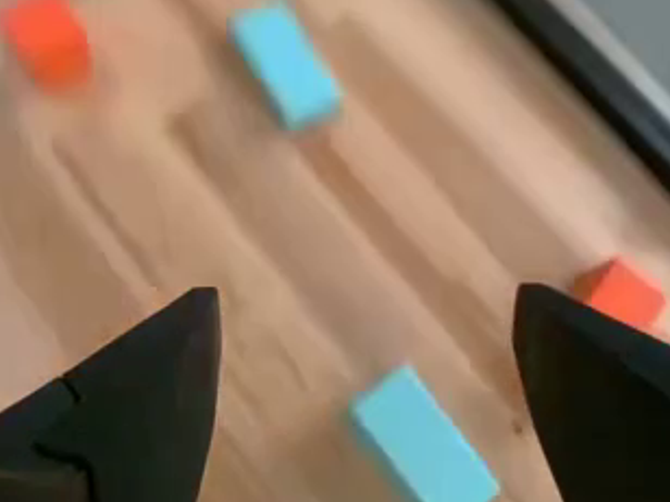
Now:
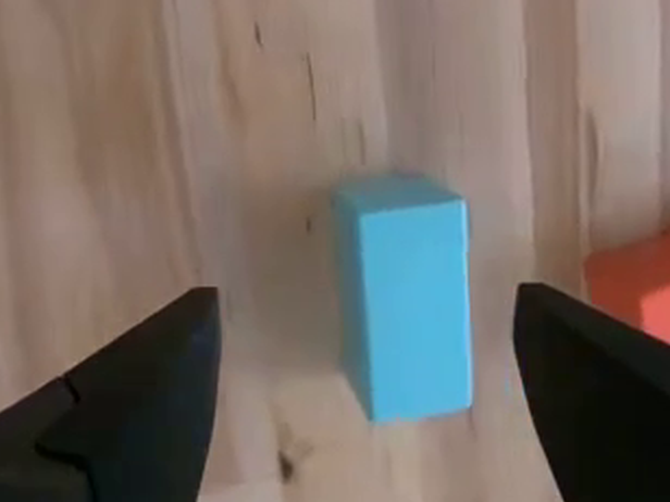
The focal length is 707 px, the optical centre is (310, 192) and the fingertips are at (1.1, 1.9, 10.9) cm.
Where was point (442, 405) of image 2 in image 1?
[480, 497]
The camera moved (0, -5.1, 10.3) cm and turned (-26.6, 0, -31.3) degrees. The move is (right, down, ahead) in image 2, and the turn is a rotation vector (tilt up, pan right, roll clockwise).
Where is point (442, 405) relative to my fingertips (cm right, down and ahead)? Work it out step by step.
Match in image 1: (480, 497)
Lens distortion: small
With the camera's turn undone = (480, 497) rotated by (26.6, 0, 31.3) degrees = (381, 205)
Shift in y = 205 - 405 = -200 px
Pixels from centre = 205 - 192 = 13 px
Depth = (focal length * move down - pixels from centre * move ahead) / shift = (707 * (-5.1) - 13 * 10.3) / (-200) = (-3605.7 - 133.9) / (-200) = -3739.6 / (-200) = 18.7 cm
Right of the camera = (x - centre x) * depth / focal length = (442 - 310) * 18.7 / 707 = 3.5 cm
Down from the camera = (y - centre y) * depth / focal length = (405 - 192) * 18.7 / 707 = 5.6 cm
From the fingertips = (right, down, depth) - fingertips = (3.5, 5.6, 18.7) - (1.1, 1.9, 10.9) = (2.4, 3.7, 7.8) cm
Between the fingers? no
